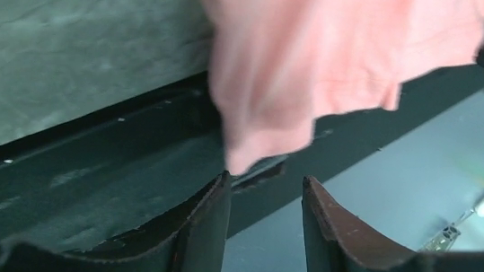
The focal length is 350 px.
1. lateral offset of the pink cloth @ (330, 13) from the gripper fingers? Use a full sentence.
Compared with the fingertips, the pink cloth sits off to the side by 1.1 inches right.
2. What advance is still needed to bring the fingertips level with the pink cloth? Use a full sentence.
The forward offset of the pink cloth from the gripper's fingertips along the gripper's axis is 2.8 inches.
